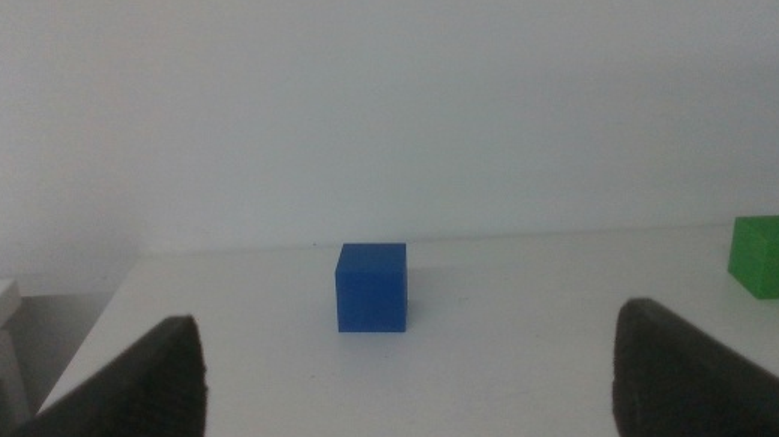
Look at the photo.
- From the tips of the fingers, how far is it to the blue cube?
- 38.5 centimeters
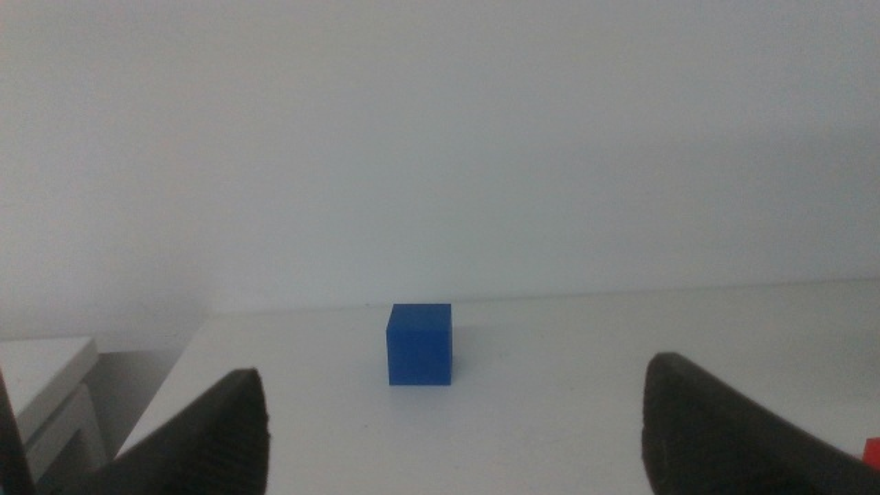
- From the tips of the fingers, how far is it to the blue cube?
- 39.3 centimeters
